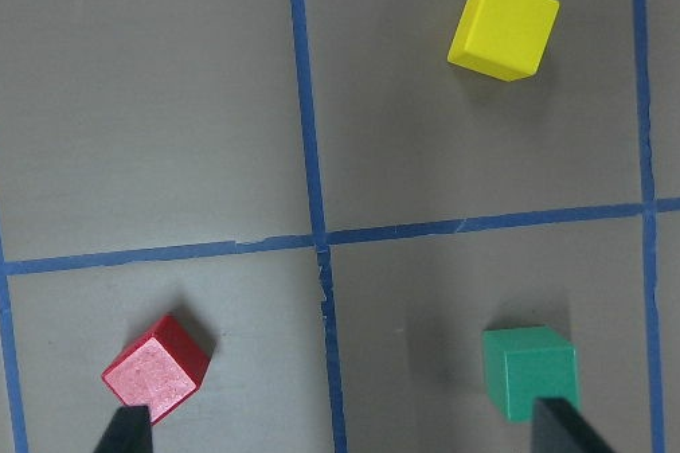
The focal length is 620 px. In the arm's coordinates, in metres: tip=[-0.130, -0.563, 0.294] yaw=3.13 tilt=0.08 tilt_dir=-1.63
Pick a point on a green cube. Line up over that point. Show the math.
Green cube: at (531, 363)
Spot straight below the gripper: (307, 256)
Error right in the picture ≈ 0.147 m
Error up in the picture ≈ -0.067 m
Picture right, in the arm's axes = (cos(yaw), sin(yaw)) = (cos(3.13), sin(3.13)) = (-1.000, 0.012)
Picture up, in the arm's axes = (-sin(yaw), cos(yaw)) = (-0.012, -1.000)
Move = error right · picture right + error up · picture up = 0.147 · (-1.000, 0.012) + (-0.067) · (-0.012, -1.000) = (-0.146, 0.069) m
New position = tip + move = (-0.130, -0.563) + (-0.146, 0.069) = (-0.276, -0.494) m
Length of the move = √((-0.146)² + 0.069²) = 0.161 m
Lined up before moving (within 0.02 m)? 0.161 ≥ 0.02, so no
